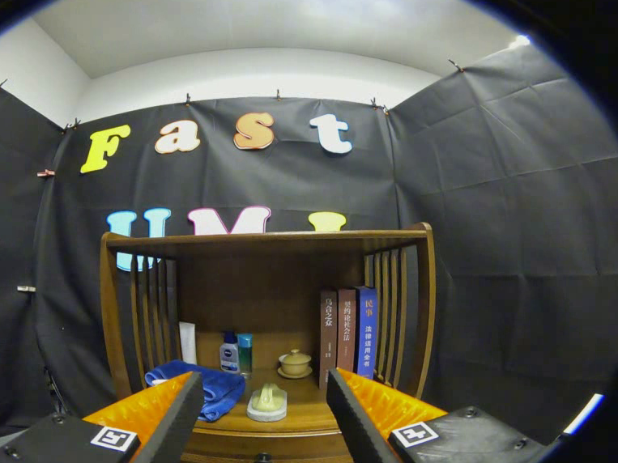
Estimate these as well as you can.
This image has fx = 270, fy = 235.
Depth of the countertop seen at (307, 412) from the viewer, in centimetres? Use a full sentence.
The countertop seen at (307, 412) is at a depth of 39.6 cm.
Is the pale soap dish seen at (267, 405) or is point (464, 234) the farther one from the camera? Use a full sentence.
Out of the pale soap dish seen at (267, 405) and point (464, 234), the one further from the camera is point (464, 234).
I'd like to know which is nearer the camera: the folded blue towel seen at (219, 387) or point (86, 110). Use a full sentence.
Of the folded blue towel seen at (219, 387) and point (86, 110), the lower depth value goes to the folded blue towel seen at (219, 387).
